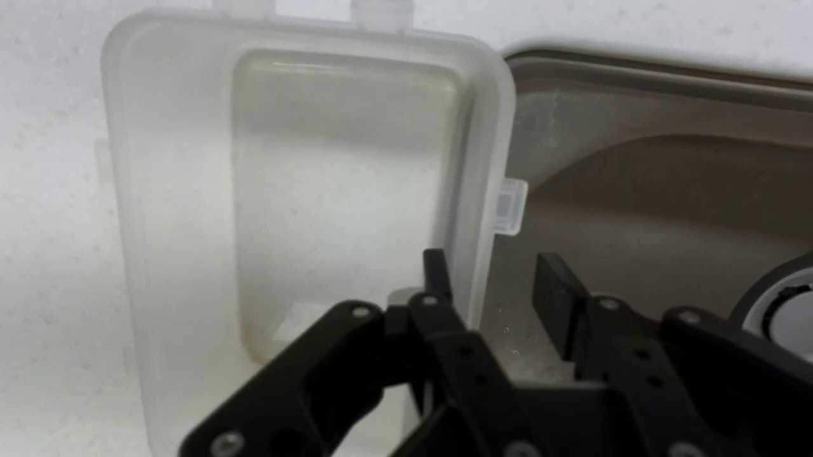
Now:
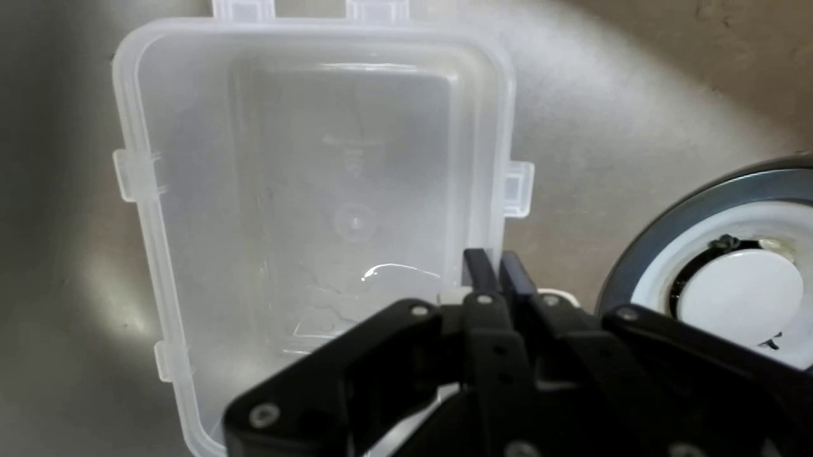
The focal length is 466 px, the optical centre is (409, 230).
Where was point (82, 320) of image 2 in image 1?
hidden
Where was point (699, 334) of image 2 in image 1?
on the gripper
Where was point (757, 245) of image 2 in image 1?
out of view
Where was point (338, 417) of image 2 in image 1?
on the gripper
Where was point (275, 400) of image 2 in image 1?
on the gripper
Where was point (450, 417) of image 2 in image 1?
on the gripper
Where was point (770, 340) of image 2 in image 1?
out of view
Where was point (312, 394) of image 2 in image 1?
on the gripper
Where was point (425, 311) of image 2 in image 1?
on the gripper
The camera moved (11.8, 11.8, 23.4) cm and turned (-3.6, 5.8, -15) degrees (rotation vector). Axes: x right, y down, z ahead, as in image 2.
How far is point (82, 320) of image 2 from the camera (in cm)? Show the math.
Same point in image 1: hidden, so can't triangulate
Depth ≈ 29.6 cm
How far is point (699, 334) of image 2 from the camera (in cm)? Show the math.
Same point in image 1: it moves with the camera, so can't triangulate
Depth ≈ 11.4 cm
